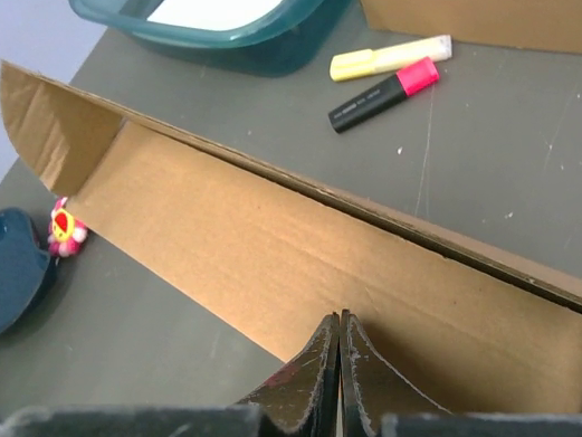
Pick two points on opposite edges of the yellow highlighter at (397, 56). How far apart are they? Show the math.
Actual size ≈ 11.7 cm
Edges: (330, 69), (452, 46)
Apparent size = √((452 − 330)² + (69 − 46)²) = 124 px
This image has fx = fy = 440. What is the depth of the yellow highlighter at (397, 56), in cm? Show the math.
Depth = focal length × actual size / apparent size = 440 × 11.7 / 124 = 41.5 cm
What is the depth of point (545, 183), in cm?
33.2
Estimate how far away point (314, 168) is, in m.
0.411
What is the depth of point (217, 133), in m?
0.472
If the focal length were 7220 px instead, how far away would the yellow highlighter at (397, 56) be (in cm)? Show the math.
Depth = focal length × actual size / apparent size = 7220 × 11.7 / 124 = 681.2 cm
